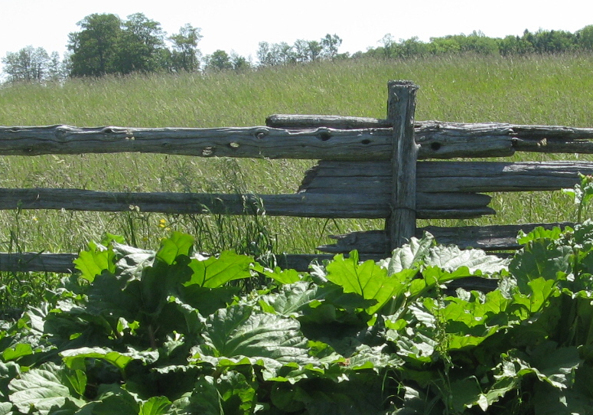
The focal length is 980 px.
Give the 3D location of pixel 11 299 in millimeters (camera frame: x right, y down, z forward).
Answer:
(-1740, 566, 5969)

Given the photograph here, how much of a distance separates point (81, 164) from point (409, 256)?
20.4 ft

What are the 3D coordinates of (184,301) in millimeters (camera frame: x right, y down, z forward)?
(-515, 431, 4468)

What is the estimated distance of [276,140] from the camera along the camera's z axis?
5816 mm

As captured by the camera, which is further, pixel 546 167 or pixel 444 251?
pixel 546 167

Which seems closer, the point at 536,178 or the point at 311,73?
the point at 536,178

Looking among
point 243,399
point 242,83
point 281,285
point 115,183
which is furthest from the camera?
point 242,83

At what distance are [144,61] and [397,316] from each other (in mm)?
34667

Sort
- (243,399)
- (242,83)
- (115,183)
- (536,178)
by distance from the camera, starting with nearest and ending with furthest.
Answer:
(243,399) → (536,178) → (115,183) → (242,83)

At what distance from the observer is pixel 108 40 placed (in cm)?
4108

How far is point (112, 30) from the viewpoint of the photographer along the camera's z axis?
41441mm

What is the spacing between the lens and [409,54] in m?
21.6

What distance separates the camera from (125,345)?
14.3 ft

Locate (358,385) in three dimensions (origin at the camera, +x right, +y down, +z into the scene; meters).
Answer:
(0.29, 0.82, 4.45)

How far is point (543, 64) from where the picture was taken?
1750 centimetres

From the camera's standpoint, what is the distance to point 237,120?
46.4ft

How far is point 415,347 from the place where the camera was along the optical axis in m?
4.26

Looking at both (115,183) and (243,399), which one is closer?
(243,399)

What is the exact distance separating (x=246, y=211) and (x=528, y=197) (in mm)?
2967

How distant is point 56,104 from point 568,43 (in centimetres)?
4452

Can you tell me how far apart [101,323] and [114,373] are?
0.78ft

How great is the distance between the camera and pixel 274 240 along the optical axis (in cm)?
607

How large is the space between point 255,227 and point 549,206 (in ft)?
10.1
